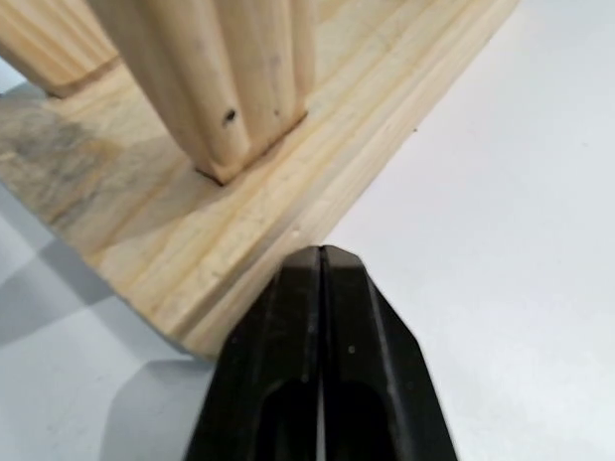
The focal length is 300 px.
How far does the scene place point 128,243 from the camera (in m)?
0.088

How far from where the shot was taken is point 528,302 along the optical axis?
8.9cm

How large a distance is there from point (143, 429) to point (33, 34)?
0.490 feet

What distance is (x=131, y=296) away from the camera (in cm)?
7.8

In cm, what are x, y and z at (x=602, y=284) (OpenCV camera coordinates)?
(9.0, 1.6, 8.9)

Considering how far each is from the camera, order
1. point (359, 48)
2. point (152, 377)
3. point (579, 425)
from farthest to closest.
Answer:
point (359, 48) > point (152, 377) > point (579, 425)

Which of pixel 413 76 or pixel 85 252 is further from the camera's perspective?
pixel 413 76

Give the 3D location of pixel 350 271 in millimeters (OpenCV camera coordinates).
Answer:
(11, 11, 79)

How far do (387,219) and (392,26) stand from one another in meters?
0.081

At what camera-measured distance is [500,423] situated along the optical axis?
0.074 metres

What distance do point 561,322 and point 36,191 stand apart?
0.172 meters

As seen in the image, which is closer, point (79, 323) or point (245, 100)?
point (245, 100)

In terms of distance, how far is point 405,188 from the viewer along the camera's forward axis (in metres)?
0.118

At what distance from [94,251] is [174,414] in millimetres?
53

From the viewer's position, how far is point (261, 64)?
70 millimetres

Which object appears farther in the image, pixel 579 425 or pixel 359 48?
pixel 359 48

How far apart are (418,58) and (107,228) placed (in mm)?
124

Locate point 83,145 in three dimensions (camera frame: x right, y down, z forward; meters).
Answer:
(-0.082, -0.031, 0.114)

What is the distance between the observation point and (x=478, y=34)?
0.144 meters

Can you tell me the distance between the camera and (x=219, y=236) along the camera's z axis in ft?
0.278

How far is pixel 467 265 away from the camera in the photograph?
0.320ft

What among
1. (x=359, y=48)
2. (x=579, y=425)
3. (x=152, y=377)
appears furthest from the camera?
(x=359, y=48)

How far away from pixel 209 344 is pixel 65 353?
2.29 inches
